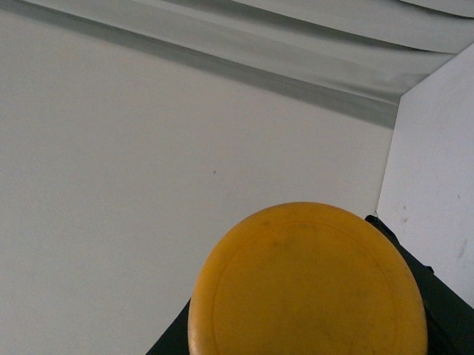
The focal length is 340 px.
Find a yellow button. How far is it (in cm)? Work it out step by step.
Location: (302, 280)
Endpoints: (197, 278), (412, 278)
Span in pixels = 412 - 197 = 215 px
Real span ≈ 4.1 cm
Distance = focal length * real span / span in pixels = 340 * 4.1 / 215 = 6.5 cm
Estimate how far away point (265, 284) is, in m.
0.06
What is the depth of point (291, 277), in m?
0.06
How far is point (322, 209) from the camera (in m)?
0.07
